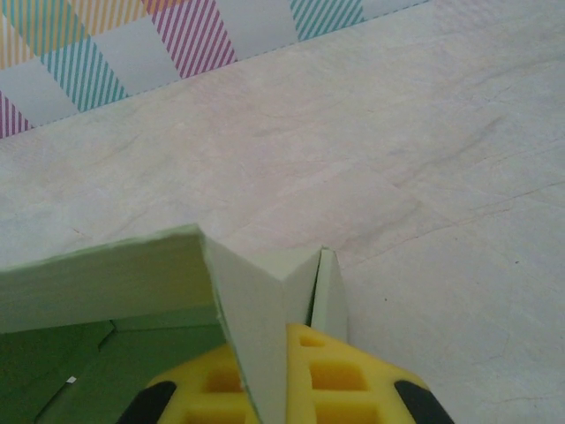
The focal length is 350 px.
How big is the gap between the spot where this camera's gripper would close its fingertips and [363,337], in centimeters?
9.1

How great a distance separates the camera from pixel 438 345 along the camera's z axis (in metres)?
0.16

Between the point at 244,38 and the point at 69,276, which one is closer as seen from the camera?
the point at 69,276

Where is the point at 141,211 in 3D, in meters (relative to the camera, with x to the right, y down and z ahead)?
(-0.116, -0.001, 0.294)

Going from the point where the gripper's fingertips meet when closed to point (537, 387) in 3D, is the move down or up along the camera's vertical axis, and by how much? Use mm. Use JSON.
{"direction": "down", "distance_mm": 34}

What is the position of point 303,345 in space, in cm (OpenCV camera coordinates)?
(0.6, 3.1, 8.2)

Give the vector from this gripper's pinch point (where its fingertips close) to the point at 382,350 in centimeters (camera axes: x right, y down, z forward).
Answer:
(4.8, 3.0, 7.0)

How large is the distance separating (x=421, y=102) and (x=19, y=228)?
0.39 meters

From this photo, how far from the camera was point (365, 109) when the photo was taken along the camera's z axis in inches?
11.68

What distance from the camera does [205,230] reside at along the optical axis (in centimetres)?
25.5

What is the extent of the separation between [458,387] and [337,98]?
0.832 feet

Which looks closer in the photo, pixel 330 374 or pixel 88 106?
pixel 330 374

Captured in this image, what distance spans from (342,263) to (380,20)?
339 mm

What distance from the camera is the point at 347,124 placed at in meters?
0.29

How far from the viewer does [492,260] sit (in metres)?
0.18

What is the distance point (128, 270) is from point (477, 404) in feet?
0.48

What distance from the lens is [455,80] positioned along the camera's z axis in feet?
0.94

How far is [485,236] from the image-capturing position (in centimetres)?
18.6

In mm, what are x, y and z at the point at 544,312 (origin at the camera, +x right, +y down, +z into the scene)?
(119, 44, 154)

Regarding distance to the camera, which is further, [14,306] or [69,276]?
[14,306]

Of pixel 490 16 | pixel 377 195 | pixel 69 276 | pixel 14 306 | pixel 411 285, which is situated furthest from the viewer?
pixel 490 16

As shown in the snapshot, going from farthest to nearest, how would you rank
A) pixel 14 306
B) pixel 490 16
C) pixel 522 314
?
pixel 490 16 → pixel 522 314 → pixel 14 306

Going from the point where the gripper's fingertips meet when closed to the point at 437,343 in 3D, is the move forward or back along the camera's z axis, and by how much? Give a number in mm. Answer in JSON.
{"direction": "forward", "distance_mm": 65}

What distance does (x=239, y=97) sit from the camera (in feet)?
1.25

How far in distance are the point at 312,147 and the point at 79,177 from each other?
0.846ft

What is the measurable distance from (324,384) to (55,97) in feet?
1.96

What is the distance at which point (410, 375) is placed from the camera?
0.215 feet
